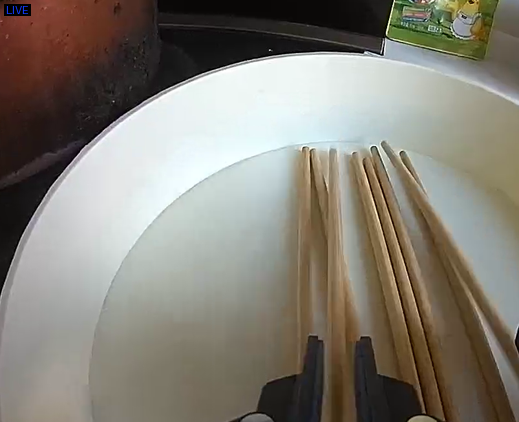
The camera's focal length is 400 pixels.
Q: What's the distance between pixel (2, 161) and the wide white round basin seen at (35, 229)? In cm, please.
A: 5.2
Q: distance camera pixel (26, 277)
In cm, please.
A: 11.6
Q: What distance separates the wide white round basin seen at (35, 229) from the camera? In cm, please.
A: 12.3
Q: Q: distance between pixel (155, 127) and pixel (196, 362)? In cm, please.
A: 10.2
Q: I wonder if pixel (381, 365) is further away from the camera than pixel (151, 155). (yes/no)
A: no
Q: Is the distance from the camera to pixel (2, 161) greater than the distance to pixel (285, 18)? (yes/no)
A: no
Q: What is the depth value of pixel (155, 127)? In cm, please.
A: 17.2
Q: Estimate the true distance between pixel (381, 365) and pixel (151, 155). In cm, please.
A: 13.6
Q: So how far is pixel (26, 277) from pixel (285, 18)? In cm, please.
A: 37.1
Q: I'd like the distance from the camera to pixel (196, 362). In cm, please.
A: 15.0
